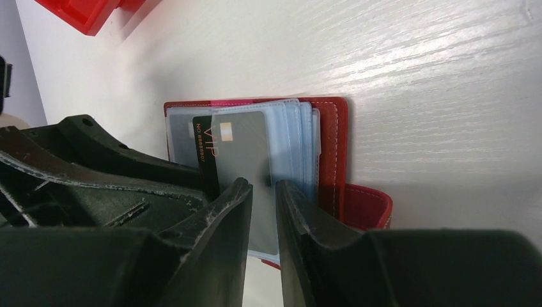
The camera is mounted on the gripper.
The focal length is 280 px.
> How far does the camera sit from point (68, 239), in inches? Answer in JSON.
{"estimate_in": 1.3}
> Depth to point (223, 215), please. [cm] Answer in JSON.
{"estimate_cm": 9.1}
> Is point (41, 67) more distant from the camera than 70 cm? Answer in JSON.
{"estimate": false}
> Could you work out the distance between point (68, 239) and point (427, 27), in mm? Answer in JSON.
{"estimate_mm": 119}
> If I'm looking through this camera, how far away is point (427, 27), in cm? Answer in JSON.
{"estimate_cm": 9.9}
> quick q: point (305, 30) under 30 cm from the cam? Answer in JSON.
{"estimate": true}
